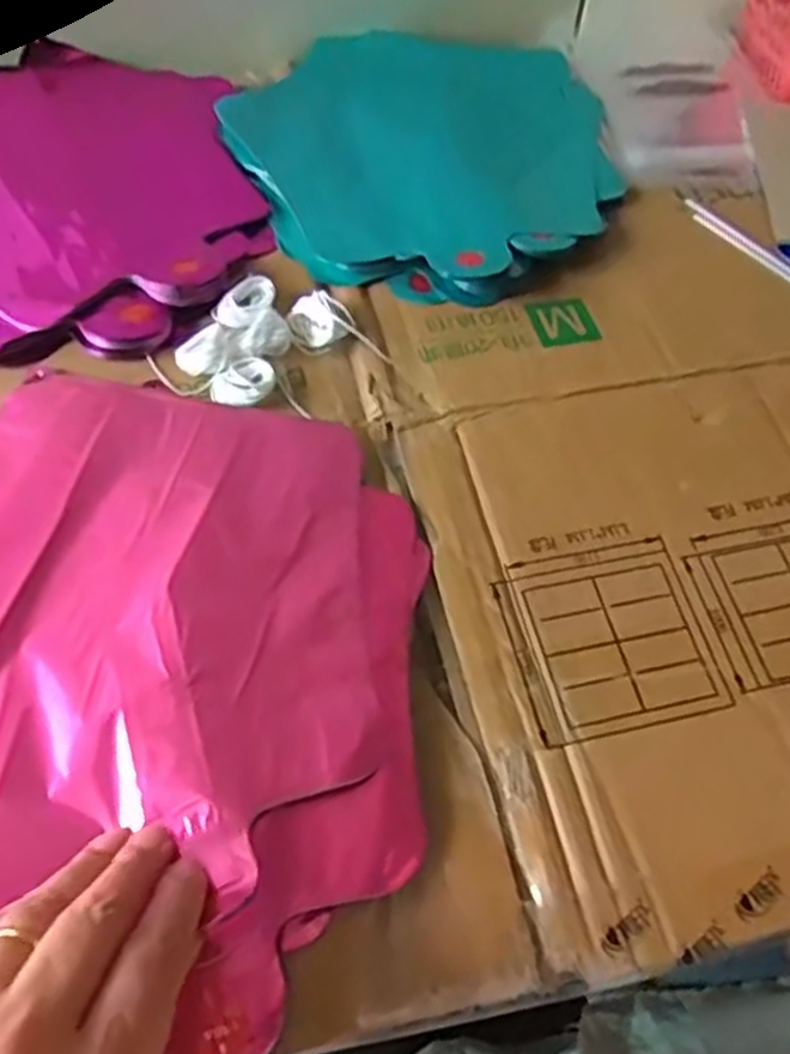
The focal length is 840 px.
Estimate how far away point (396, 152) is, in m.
0.50
